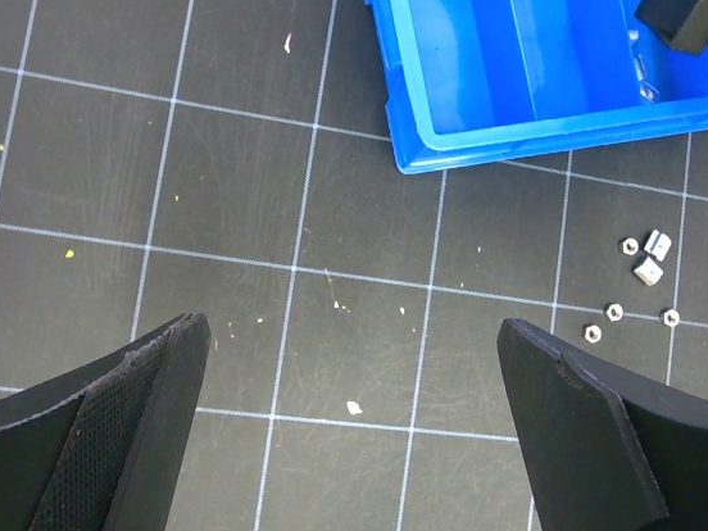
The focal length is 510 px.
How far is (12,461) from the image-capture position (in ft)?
0.22

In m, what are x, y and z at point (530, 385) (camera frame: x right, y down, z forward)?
(0.043, 0.029, 0.122)

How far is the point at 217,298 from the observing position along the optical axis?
14.31 inches

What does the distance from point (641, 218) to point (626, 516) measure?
0.40m

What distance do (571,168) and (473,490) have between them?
0.27m

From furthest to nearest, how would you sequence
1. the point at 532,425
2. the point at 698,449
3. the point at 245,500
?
the point at 245,500
the point at 532,425
the point at 698,449

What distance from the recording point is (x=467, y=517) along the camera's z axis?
0.38 m

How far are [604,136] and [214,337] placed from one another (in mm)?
334

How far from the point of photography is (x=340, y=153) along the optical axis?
38.2cm

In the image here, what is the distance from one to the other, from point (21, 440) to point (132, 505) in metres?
0.04

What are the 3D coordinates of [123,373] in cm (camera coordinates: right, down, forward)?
(-4.5, 2.1, 9.8)

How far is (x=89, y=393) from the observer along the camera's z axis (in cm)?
8.7

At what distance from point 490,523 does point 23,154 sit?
434 mm

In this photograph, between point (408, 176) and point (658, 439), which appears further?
point (408, 176)

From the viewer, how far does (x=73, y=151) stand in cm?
35.5

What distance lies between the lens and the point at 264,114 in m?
0.38

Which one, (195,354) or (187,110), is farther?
(187,110)

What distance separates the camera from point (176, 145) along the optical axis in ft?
1.20

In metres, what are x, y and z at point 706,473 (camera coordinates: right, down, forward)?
(0.044, 0.026, 0.061)

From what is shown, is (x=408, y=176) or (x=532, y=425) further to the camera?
(x=408, y=176)

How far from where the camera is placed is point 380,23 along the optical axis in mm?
345

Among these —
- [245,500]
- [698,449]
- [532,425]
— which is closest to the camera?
[698,449]

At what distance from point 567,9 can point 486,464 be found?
373 millimetres
